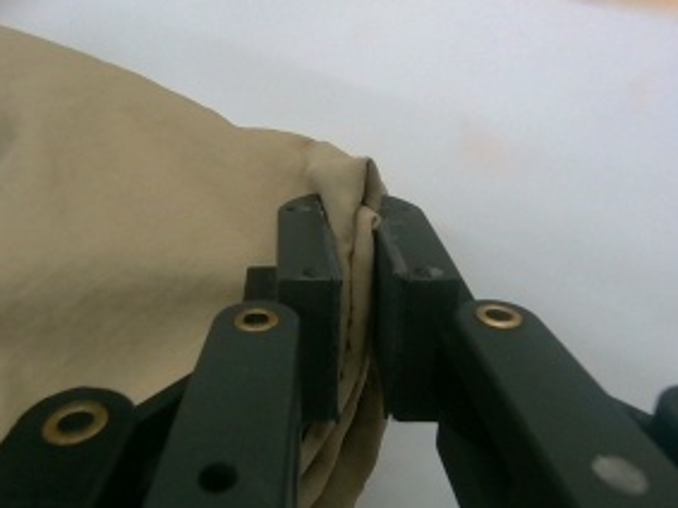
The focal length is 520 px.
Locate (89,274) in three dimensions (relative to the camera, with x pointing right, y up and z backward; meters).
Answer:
(-0.064, -0.005, -0.130)

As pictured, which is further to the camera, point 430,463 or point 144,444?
point 430,463

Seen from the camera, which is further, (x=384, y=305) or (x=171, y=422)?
(x=384, y=305)

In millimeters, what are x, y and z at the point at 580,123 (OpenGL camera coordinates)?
(103, 56, -227)

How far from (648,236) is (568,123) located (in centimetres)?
6.3

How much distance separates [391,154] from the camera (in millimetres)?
224

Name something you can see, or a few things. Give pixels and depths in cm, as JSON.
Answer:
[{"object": "fabric", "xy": [41, 204], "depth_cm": 14.3}]

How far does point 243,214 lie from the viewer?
0.139 metres

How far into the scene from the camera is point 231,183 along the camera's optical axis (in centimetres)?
14.6

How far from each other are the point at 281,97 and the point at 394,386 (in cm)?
20.0

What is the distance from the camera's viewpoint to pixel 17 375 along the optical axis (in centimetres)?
12.5

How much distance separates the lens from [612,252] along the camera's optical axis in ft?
0.613

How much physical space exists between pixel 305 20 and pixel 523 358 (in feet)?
0.898

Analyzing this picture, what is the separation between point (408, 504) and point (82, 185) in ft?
0.421

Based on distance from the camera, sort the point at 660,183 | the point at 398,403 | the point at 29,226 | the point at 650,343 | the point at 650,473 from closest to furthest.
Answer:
the point at 650,473 < the point at 398,403 < the point at 29,226 < the point at 650,343 < the point at 660,183

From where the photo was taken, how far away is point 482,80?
0.822 ft

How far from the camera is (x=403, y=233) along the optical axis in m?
0.095

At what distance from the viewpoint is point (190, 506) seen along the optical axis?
45 mm
